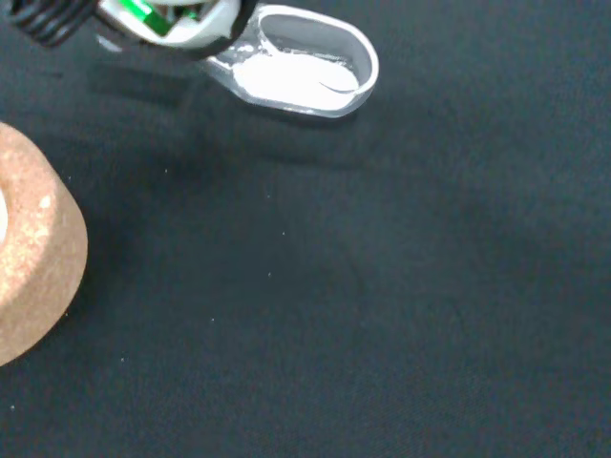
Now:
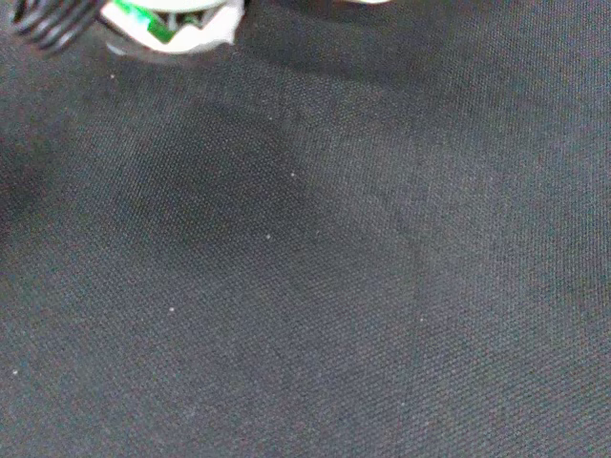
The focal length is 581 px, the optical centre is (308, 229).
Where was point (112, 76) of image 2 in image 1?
[164, 168]
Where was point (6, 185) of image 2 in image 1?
[104, 244]
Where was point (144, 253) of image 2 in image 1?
[192, 285]
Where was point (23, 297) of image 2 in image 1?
[121, 314]
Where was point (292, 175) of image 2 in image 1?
[282, 232]
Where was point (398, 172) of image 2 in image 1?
[349, 229]
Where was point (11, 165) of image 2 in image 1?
[106, 231]
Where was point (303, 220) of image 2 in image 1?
[289, 262]
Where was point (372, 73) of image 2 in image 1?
[333, 162]
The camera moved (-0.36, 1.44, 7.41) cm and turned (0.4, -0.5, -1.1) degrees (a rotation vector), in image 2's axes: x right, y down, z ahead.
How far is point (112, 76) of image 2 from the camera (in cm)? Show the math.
In image 1: (164, 168)
Lens distortion: small
Without the rotation = (164, 168) rotated by (-0.4, 0.5, 1.1) degrees = (171, 170)
Disparity in y = 170 - 76 = 94 px
Pixels from centre = 170 - 229 = -59 px
Depth = (focal length · move down - pixels from centre · move ahead) / disparity = (581 · 1.44 - (-59) · 7.41) / 94 = (836.64 - (-437.19)) / 94 = 1273.83 / 94 = 13.6 cm
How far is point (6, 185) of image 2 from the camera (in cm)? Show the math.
In image 1: (104, 244)
Lens distortion: small
Without the rotation = (104, 244) rotated by (-0.4, 0.5, 1.1) degrees = (109, 244)
Disparity in x = 109 - 6 = 103 px
Pixels from centre = 109 - 308 = -199 px
Depth = (focal length · move right - pixels from centre · move ahead) / disparity = (581 · (-0.36) - (-199) · 7.41) / 103 = (-209.16 - (-1474.59)) / 103 = 1265.43 / 103 = 12.3 cm
